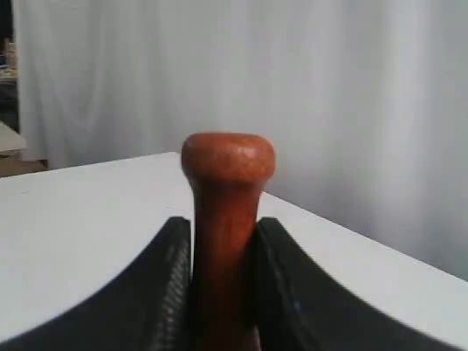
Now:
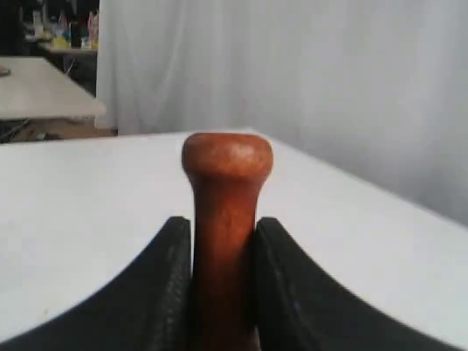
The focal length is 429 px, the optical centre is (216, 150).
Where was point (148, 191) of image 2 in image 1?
[76, 223]
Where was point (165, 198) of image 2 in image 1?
[92, 229]
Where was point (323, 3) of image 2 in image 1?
[229, 30]
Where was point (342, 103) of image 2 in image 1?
[255, 120]
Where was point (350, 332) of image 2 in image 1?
on the gripper
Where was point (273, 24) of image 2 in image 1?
[188, 50]
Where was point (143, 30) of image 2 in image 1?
[63, 57]
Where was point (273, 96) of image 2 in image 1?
[195, 117]
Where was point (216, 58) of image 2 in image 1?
[138, 83]
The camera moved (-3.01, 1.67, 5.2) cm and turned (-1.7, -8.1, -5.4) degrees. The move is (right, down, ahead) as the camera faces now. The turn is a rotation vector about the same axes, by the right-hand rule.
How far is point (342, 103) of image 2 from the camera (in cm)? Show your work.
Match in image 1: (255, 120)
Lens distortion: small
Without the rotation = (255, 120) rotated by (1.7, 8.1, 5.4) degrees = (321, 113)
Disparity in x = 321 − 342 = -21 px
Pixels from centre = 321 − 216 = 105 px
Depth = (focal length × move right − pixels from centre × move ahead) ÷ disparity = (429 × (-3.01) − 105 × 5.2) ÷ (-21) = (-1291.29 − 546) ÷ (-21) = -1837.29 ÷ (-21) = 87.5 cm
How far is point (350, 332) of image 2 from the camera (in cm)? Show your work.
Match in image 1: it moves with the camera, so can't triangulate
Depth by eye ≈ 6.2 cm
